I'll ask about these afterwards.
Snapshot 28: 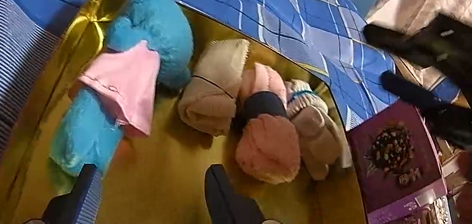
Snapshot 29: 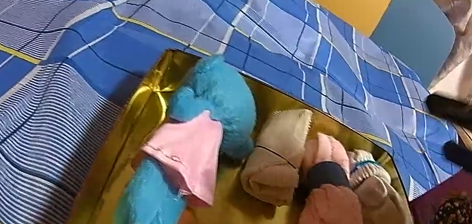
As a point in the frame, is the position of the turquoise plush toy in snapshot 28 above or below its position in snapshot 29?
above
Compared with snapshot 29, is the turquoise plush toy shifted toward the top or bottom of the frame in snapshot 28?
top
